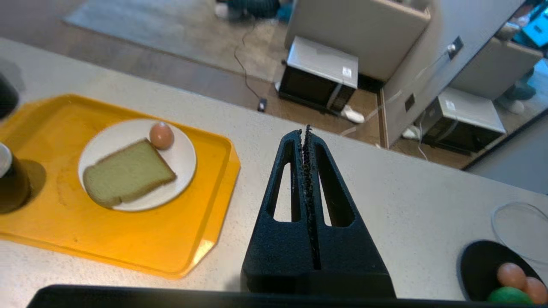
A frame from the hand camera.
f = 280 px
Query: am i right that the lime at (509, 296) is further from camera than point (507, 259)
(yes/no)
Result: no
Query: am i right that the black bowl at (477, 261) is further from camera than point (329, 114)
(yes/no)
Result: no
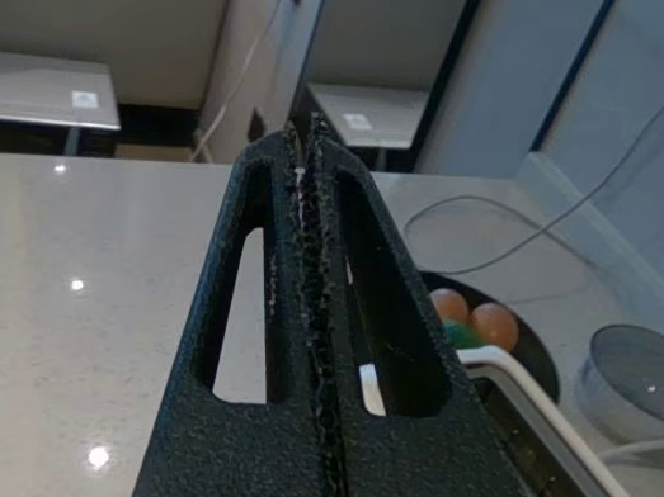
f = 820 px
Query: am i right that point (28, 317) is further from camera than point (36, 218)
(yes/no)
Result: no
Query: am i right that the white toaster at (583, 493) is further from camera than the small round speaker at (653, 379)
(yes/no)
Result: no
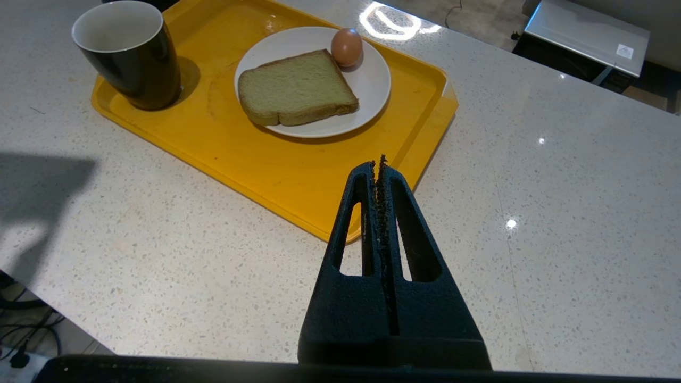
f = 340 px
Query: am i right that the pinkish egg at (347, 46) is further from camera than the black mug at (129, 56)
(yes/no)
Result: yes
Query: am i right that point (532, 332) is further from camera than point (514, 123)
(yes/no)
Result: no
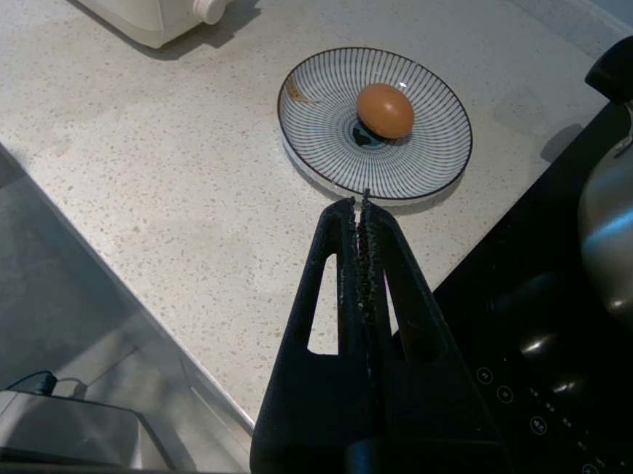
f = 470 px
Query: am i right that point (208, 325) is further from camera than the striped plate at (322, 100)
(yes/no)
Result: no
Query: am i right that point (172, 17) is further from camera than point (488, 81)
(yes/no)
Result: no
